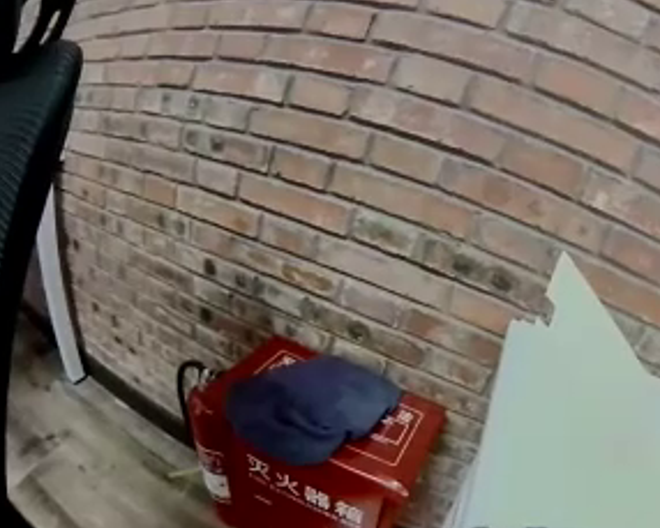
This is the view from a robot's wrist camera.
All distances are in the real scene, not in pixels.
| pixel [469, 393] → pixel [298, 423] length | 28.4 centimetres |
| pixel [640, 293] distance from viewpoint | 35.8 centimetres |
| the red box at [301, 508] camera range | 51.7 centimetres |
